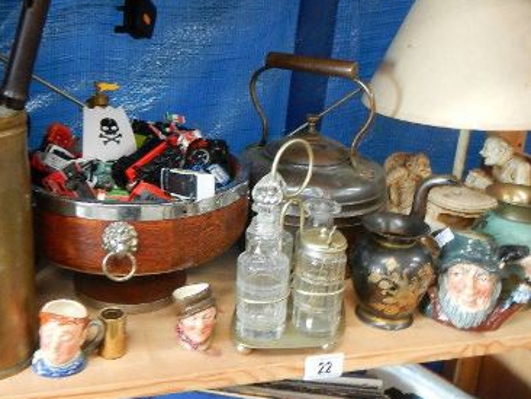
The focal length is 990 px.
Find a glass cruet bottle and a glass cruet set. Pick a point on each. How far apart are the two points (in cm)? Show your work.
Glass cruet bottle: pixel (263, 269), depth ≈ 102.8 cm
Glass cruet set: pixel (290, 269), depth ≈ 109.6 cm
Difference in the image plane ≈ 3.6 cm
Depth difference = 109.6 − 102.8 = 6.8 cm
Total distance = √(difference in the image plane² + depth difference²) = √(3.6² + 6.8²) = 7.7 cm
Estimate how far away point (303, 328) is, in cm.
105.3
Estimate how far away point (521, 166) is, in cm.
133.3
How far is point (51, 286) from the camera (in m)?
1.142
